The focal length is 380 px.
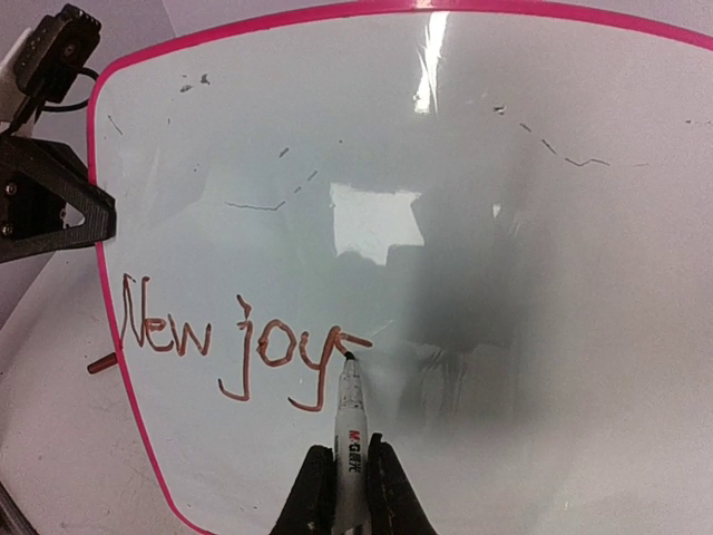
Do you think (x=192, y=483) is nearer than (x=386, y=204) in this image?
No

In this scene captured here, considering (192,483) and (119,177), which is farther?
(192,483)

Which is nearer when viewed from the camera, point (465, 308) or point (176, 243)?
point (465, 308)

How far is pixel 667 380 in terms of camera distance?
114 mm

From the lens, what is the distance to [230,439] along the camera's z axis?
0.178 meters

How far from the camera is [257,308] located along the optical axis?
15.3cm

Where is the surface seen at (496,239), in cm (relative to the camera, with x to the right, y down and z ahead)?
(4.9, -1.0, 12.2)

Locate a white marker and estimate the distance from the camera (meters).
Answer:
(350, 429), 0.098 meters

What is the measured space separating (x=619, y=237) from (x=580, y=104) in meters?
0.047

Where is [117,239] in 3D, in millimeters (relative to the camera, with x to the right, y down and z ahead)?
(-114, -15, 166)

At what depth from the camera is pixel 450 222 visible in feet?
0.411

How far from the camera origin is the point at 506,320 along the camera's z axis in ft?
0.420

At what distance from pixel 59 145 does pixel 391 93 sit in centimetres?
19.2

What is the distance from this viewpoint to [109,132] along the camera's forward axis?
0.499ft

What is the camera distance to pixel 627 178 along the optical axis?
4.10 inches

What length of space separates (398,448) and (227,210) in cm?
12.2

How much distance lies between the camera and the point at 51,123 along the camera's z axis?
0.461 m

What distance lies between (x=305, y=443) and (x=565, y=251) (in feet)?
0.446
